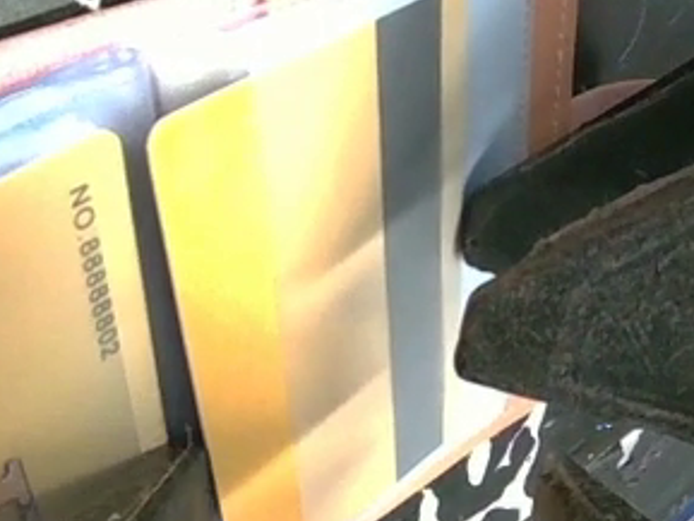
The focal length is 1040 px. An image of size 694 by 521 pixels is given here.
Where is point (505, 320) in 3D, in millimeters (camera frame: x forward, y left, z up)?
(125, -19, -7)

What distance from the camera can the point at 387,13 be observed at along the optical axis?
13.6cm

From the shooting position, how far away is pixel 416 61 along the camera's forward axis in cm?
14.3

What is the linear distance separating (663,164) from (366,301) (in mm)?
49

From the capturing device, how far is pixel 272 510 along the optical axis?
0.161m

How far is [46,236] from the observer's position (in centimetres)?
11.1

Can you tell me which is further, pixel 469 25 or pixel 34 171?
pixel 469 25

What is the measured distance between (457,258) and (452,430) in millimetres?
38

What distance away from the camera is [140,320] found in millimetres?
125

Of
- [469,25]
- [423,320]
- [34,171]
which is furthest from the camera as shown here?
[423,320]

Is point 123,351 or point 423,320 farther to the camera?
point 423,320

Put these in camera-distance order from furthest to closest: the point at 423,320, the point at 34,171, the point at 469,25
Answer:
the point at 423,320, the point at 469,25, the point at 34,171

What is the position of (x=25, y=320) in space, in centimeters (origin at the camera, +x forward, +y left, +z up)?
(11.2, 3.4, -0.7)

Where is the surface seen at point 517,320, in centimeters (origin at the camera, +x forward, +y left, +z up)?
(12.4, -2.1, -0.7)

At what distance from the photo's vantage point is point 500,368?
4.99 inches

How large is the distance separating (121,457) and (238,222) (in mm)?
33

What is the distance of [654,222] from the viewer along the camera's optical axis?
117 millimetres

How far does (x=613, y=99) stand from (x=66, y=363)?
114mm

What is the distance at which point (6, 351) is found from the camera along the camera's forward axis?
0.112m

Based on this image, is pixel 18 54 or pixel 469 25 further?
pixel 469 25

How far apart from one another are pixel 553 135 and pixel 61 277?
89 millimetres

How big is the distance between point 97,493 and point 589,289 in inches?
2.62

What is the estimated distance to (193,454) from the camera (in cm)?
13.6
